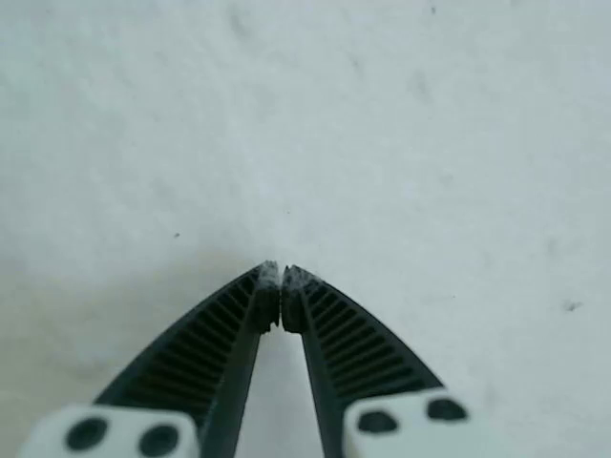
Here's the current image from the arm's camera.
I want the depth gap: how far behind point (x=102, y=83) is point (x=579, y=135)? In inches, please. -> How much farther point (x=579, y=135) is than point (x=102, y=83) from the camera: 0.9 in.
What's the camera depth reading for point (x=295, y=254)? In inches, please. -> The distance from the camera to point (x=295, y=254) comes out to 6.4 in.
please estimate depth for point (x=406, y=210)
In inches, please. -> The z-distance from the camera to point (x=406, y=210) is 6.7 in.
Can you tell how far point (x=49, y=129) is from the camera? In inches, please. -> Point (x=49, y=129) is at a depth of 6.0 in.
